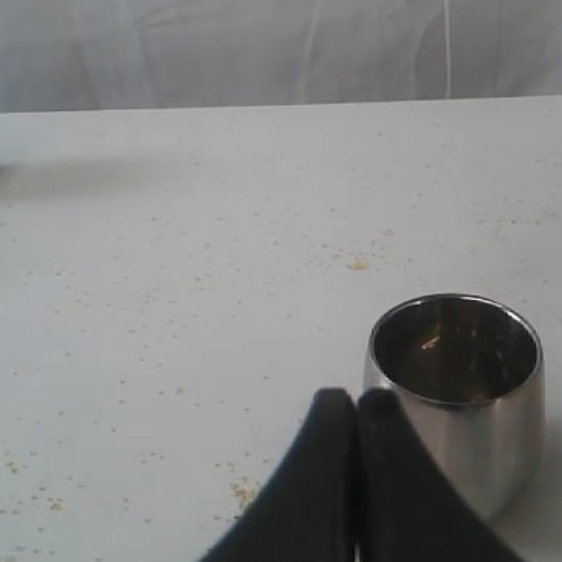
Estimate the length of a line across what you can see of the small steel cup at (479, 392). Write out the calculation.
Physical size ~ 8.4 cm
Opposite edges: (402, 303), (538, 460)
Size in pixels = sqrt((538 - 402)**2 + (460 - 303)**2) = 208 px
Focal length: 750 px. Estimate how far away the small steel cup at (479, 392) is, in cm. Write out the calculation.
Depth = focal length * physical size / size in pixels = 750 * 8.4 / 208 = 30.3 cm
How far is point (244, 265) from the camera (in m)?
0.476
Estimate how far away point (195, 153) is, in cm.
63.5
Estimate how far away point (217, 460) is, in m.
0.340
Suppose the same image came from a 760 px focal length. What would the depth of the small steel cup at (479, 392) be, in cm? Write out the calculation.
Depth = focal length * physical size / size in pixels = 760 * 8.4 / 208 = 30.7 cm
